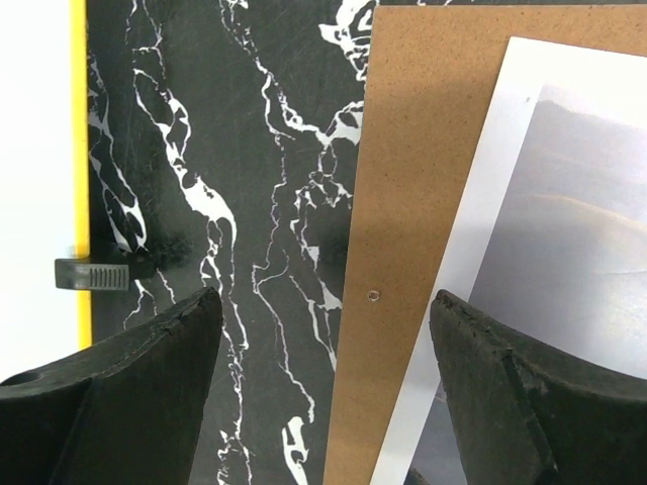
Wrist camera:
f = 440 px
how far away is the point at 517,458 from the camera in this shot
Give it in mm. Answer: 81
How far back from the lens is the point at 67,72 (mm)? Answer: 178
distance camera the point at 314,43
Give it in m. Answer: 0.157
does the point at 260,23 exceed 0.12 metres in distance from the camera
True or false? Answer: true
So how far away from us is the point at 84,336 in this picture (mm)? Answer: 217
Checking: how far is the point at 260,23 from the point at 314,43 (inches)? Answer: 1.0
